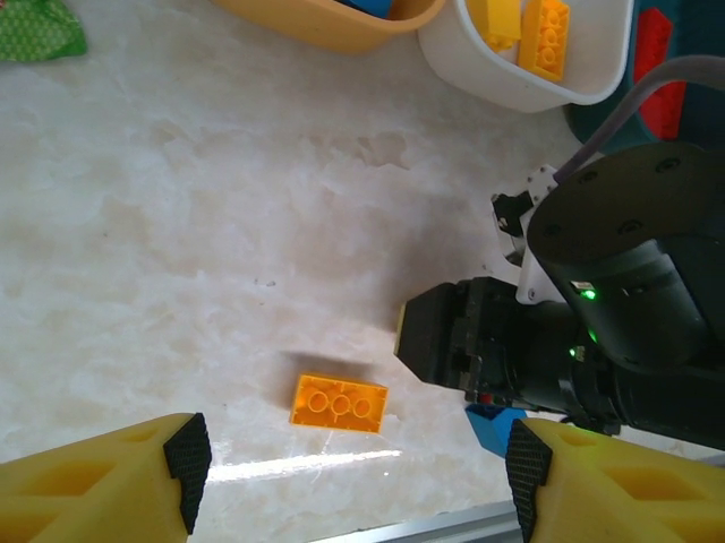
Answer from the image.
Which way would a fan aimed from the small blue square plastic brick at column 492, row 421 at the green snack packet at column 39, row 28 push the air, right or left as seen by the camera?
left
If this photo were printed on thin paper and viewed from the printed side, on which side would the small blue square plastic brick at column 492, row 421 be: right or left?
right
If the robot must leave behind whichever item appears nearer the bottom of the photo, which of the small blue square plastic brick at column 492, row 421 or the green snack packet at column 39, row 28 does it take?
the green snack packet
